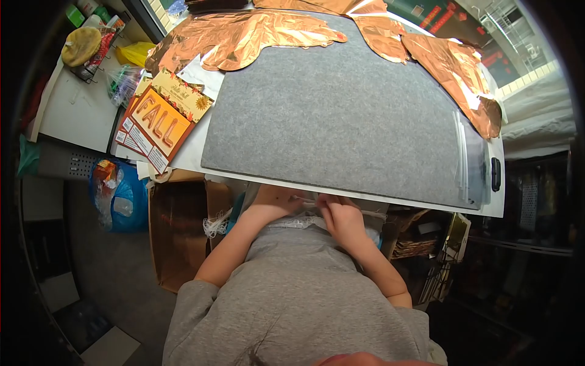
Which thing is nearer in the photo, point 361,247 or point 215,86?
point 215,86

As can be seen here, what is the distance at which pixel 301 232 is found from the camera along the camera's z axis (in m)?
0.431

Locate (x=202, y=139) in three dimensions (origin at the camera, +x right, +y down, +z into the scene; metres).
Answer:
(-0.165, -0.072, 0.287)

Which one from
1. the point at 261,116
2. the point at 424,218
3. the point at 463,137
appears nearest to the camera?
the point at 261,116

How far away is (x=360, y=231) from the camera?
343 millimetres

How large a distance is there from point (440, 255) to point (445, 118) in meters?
0.613

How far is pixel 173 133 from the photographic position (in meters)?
0.278

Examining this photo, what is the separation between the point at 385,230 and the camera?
2.126 feet

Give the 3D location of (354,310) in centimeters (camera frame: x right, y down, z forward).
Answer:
(8.2, 18.4, 21.1)

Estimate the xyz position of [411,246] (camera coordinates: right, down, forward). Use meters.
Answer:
(0.463, 0.268, 0.626)

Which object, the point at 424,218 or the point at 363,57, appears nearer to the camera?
the point at 363,57

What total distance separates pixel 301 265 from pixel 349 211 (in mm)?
136

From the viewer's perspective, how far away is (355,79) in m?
0.313

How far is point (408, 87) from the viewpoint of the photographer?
1.063 feet

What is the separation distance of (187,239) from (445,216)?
1203mm

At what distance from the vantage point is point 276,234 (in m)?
0.422

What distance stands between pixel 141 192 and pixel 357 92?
0.935m

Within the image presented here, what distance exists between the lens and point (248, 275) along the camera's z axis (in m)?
0.258

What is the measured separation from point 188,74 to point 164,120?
11.3 cm

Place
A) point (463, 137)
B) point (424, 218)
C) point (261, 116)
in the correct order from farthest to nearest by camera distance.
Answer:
point (424, 218) > point (463, 137) > point (261, 116)

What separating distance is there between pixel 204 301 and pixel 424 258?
808 mm

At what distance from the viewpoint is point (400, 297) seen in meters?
0.331

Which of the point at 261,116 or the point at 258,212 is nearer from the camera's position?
the point at 261,116
